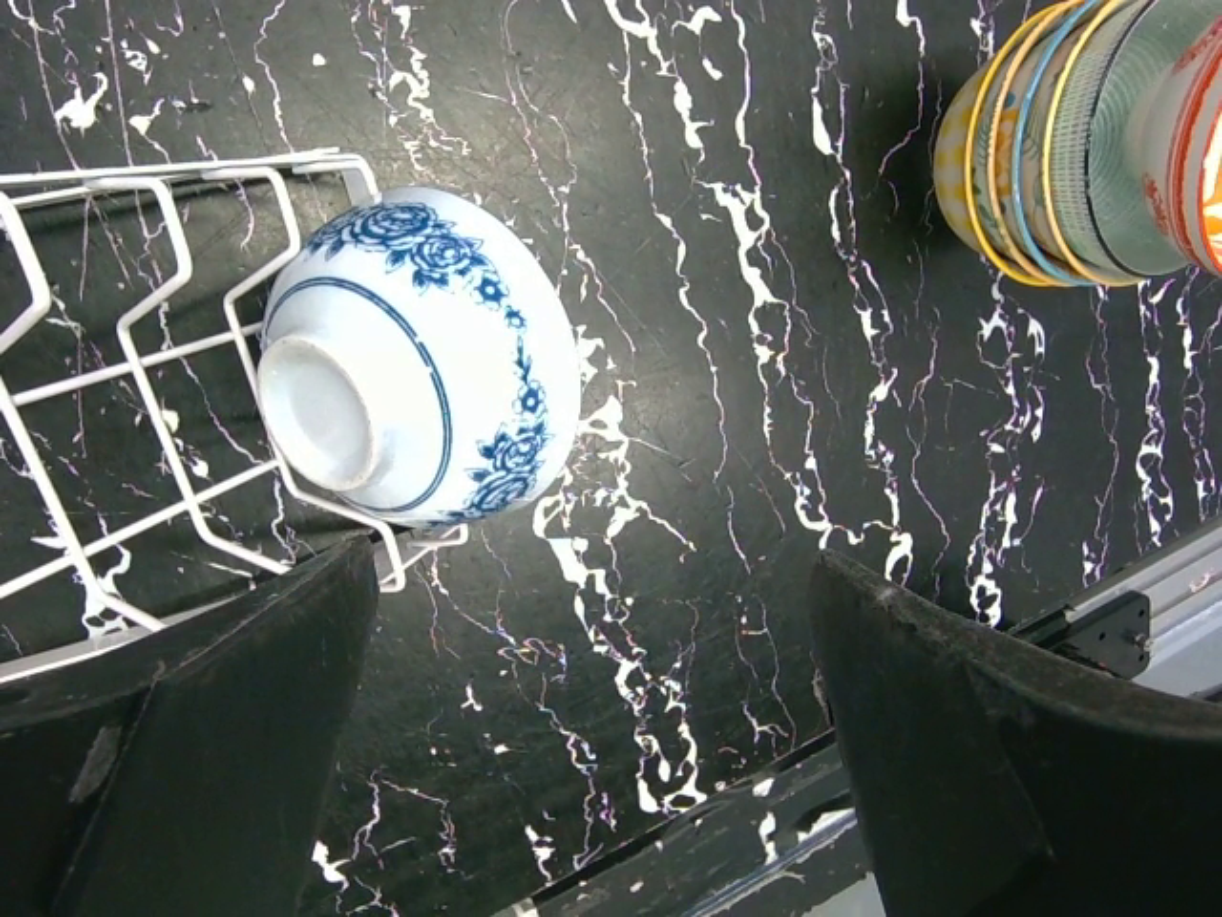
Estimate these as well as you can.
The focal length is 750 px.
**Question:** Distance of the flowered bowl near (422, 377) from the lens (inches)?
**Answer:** Approximately 8.2 inches.

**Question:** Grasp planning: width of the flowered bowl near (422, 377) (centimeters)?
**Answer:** Looks like 9.2 centimeters.

